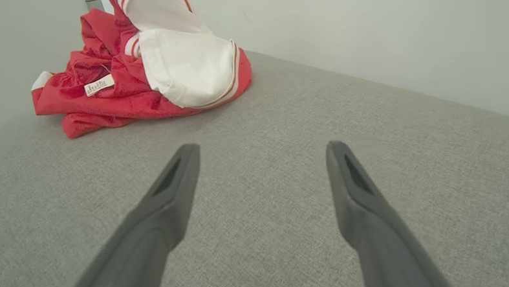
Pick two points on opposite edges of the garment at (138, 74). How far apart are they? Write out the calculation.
Actual size ≈ 18.6 cm
Edges: (80, 135), (196, 16)
Size in pixels = √((196 − 80)² + (135 − 16)²) = 166 px
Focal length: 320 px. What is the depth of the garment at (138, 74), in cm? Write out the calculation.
Depth = focal length × actual size / size in pixels = 320 × 18.6 / 166 = 35.9 cm
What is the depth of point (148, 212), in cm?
8.0
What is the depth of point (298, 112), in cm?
34.2
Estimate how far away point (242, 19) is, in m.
0.738
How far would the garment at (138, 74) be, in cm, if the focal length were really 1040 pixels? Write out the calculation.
Depth = focal length × actual size / size in pixels = 1040 × 18.6 / 166 = 116.5 cm
